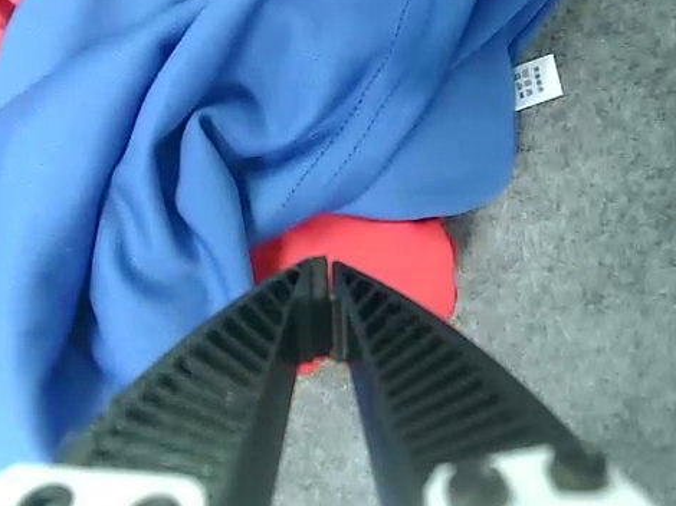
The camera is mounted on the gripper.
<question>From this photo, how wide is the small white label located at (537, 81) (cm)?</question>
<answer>1.4</answer>
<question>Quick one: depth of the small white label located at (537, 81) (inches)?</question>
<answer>8.1</answer>
